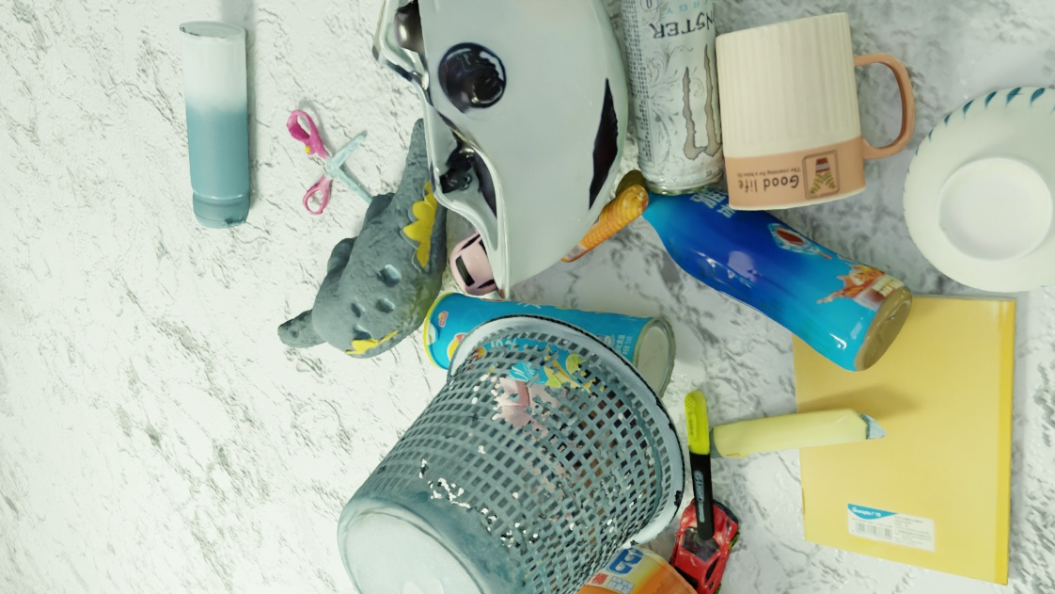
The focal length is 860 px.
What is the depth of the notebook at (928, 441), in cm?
60.1
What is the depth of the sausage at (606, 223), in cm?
65.5
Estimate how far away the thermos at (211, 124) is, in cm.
93.1
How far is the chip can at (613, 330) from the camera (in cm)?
72.5
